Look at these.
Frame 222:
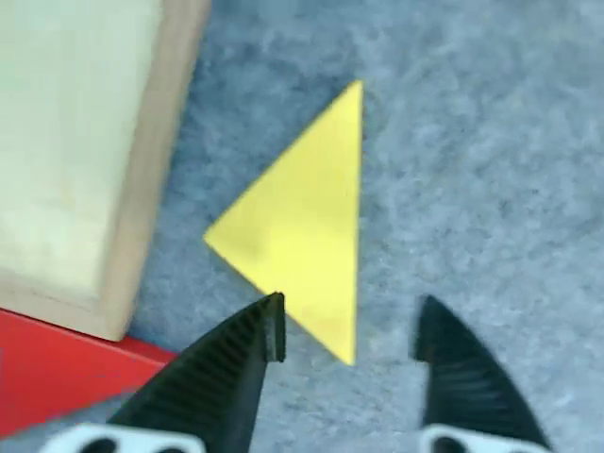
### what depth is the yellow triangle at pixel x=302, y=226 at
138 millimeters

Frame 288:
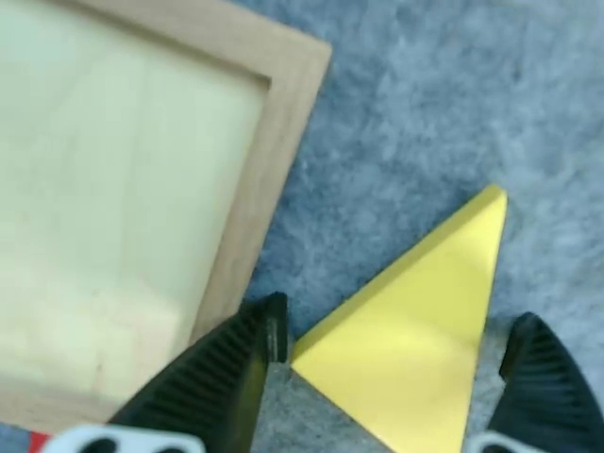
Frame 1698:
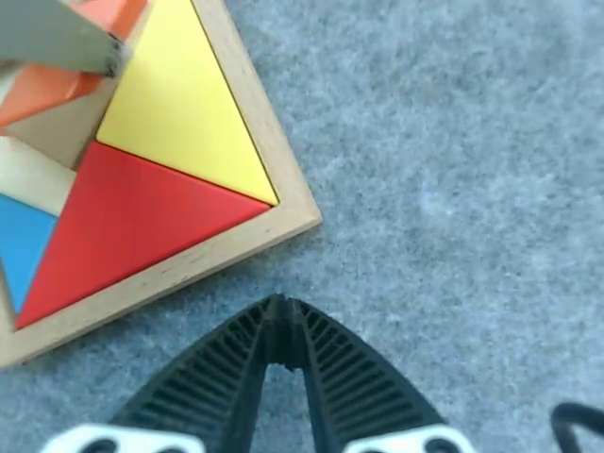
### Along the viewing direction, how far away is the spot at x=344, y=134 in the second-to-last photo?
100 millimeters

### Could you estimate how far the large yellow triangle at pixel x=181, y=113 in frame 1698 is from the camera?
141 millimeters

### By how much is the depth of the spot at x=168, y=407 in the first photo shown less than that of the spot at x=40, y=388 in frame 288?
44 millimeters

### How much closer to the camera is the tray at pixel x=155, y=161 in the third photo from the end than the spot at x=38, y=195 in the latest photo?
23 millimeters

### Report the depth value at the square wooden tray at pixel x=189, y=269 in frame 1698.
135 millimeters

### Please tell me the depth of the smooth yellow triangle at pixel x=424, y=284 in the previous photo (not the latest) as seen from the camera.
105 millimeters

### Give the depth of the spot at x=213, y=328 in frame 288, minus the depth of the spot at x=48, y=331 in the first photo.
-37 millimeters

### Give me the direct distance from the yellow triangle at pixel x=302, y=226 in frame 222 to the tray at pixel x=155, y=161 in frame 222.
49 millimeters

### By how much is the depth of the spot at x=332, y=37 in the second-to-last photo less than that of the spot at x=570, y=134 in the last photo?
37 millimeters

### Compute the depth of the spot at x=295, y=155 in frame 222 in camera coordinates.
130 millimeters

